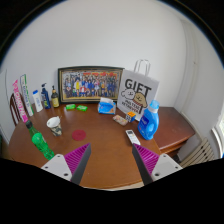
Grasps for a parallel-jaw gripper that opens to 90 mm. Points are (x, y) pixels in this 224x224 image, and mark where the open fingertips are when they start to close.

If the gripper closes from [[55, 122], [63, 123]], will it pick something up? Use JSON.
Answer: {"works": false, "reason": "slips"}

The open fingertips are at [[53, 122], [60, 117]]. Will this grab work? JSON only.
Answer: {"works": false, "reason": "finger_hits_object"}

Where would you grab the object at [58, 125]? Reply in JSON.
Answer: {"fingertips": [[49, 130], [61, 125]]}

